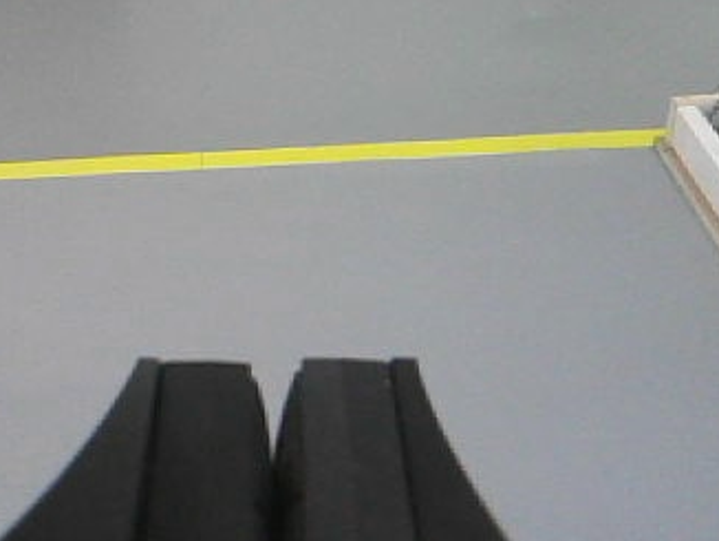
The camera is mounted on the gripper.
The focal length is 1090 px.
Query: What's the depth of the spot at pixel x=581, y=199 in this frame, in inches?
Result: About 66.1 in from the camera.
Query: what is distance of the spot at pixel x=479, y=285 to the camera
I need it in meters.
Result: Roughly 1.516 m.
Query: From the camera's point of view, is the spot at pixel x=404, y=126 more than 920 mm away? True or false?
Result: true
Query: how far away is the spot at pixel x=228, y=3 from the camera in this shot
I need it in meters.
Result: Approximately 2.286 m.
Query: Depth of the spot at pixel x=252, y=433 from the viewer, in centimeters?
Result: About 11.6 cm.
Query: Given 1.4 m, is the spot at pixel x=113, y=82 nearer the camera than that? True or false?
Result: false
